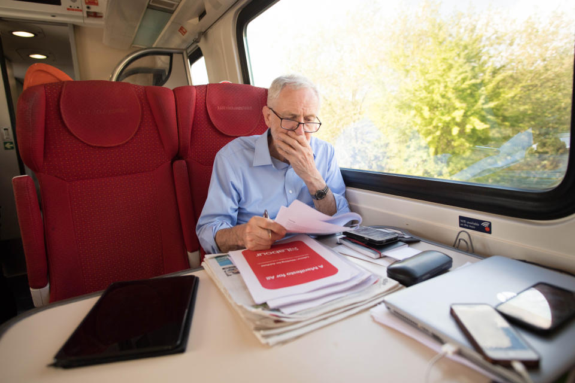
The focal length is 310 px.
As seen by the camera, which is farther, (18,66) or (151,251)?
(18,66)

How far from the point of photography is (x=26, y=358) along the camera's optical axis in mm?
575

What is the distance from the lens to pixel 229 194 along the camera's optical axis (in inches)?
54.0

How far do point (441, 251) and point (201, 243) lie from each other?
912mm

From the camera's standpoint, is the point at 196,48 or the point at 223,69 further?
the point at 196,48

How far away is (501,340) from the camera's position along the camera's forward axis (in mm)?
474

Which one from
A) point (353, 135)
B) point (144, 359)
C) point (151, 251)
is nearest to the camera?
point (144, 359)

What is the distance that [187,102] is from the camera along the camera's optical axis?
153cm

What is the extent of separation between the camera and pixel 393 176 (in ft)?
4.52

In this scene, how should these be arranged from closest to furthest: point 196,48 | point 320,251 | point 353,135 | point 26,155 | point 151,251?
point 320,251 → point 26,155 → point 151,251 → point 353,135 → point 196,48

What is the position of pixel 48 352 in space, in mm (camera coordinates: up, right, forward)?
(-309, -459, 589)

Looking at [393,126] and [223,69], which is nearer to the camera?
[393,126]

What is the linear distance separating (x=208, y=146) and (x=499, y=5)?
1.31 meters

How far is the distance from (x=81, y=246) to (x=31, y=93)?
65cm

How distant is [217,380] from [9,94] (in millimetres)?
3794

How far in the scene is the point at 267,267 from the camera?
32.4 inches

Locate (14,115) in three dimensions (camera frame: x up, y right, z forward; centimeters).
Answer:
(76, -273, 307)

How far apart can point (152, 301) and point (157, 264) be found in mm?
826

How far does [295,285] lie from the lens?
0.72 m

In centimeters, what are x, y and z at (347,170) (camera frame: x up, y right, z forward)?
(12, 33, 171)

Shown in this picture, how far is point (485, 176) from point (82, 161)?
1607mm

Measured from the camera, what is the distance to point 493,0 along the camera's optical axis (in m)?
1.03

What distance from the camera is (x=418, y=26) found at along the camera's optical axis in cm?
129
